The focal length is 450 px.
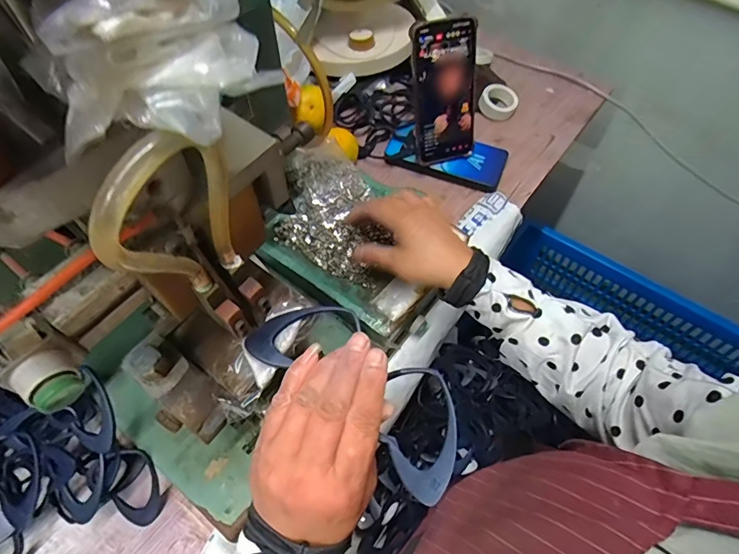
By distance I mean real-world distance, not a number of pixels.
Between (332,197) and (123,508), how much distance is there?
0.354 m

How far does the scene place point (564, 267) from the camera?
1.025m

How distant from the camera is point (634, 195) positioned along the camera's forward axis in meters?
1.048

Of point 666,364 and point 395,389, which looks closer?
point 666,364

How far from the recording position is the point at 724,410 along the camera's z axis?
0.874 feet

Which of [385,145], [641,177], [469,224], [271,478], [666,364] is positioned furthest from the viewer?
[641,177]

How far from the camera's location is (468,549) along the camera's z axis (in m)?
0.283

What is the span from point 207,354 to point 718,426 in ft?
1.033

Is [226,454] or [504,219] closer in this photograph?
[226,454]

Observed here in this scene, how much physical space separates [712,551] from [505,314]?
8.20 inches

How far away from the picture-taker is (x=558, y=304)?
0.389 m

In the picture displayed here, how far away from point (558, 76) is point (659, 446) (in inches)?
25.23

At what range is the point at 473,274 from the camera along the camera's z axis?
39.1 cm

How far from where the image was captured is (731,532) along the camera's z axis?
0.212 metres

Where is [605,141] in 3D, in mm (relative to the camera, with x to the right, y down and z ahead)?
(481, -277, 913)

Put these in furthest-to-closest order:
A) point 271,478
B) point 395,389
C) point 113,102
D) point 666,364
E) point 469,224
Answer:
point 469,224
point 395,389
point 666,364
point 271,478
point 113,102

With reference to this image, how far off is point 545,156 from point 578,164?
17.63 inches

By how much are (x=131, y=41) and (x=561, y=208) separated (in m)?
1.224

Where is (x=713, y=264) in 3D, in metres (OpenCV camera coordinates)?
(0.862, -0.031, 1.129)

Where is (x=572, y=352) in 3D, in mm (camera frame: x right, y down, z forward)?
(174, 65, 387)

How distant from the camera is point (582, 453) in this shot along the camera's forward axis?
30.6 cm

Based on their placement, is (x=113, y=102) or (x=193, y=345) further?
(x=193, y=345)

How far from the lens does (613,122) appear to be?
2.798 feet
